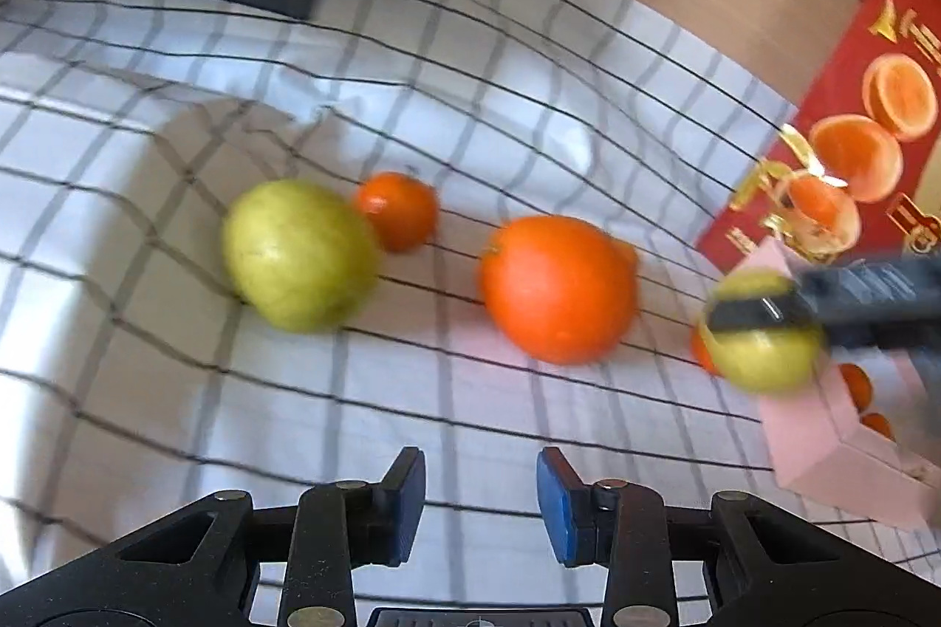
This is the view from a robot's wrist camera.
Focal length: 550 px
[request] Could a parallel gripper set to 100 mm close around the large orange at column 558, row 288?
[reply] Yes.
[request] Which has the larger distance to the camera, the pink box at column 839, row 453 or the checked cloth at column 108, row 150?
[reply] The pink box is more distant.
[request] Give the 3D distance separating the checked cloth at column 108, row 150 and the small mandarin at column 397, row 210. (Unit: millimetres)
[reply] It comes to 144 mm.
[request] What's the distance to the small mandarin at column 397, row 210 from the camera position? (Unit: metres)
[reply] The camera is 0.271 m from the small mandarin at column 397, row 210.
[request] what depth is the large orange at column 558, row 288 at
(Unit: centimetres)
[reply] 24.5 cm.
